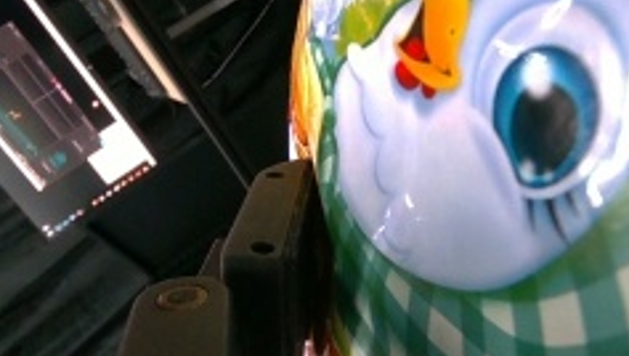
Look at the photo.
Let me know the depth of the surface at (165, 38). 1.12 metres
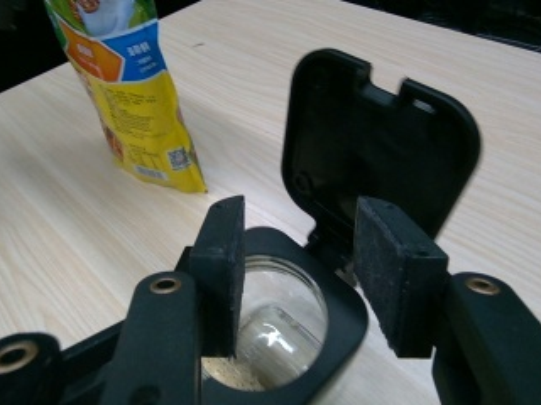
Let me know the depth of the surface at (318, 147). 0.15 metres
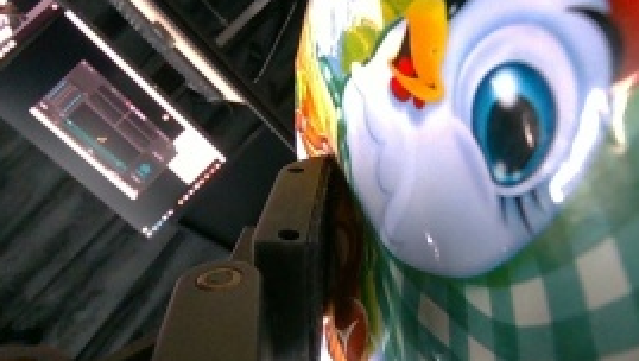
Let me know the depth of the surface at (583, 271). 0.05 metres
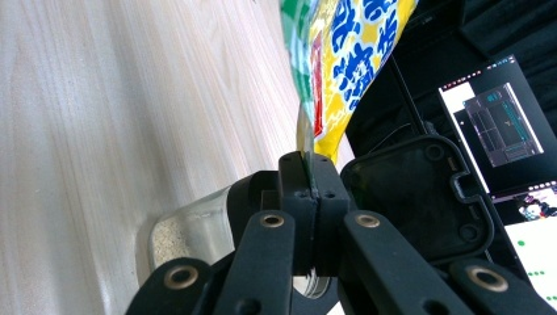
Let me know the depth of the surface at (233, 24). 0.36 metres
